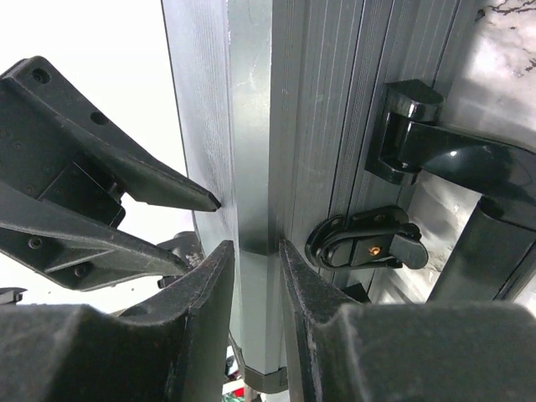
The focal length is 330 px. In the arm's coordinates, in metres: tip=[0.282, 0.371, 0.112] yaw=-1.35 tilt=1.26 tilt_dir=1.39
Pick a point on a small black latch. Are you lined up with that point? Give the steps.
Small black latch: at (378, 238)
Going straight down, the gripper lands at: (309, 234)
Error right in the image ≈ 0.010 m
Error up in the image ≈ -0.003 m
Image right, in the arm's axes = (cos(yaw), sin(yaw)) = (cos(-1.35), sin(-1.35)) = (0.219, -0.976)
Image up, in the arm's axes = (-sin(yaw), cos(yaw)) = (0.976, 0.219)
Move = error right · image right + error up · image up = 0.010 · (0.219, -0.976) + (-0.003) · (0.976, 0.219) = (-0.001, -0.010) m
Goal = tip + move = (0.282, 0.371) + (-0.001, -0.010) = (0.281, 0.361) m
Length of the move = √((-0.001)² + (-0.010)²) = 0.010 m
Lined up (within 0.02 m)? 0.010 < 0.02, so yes
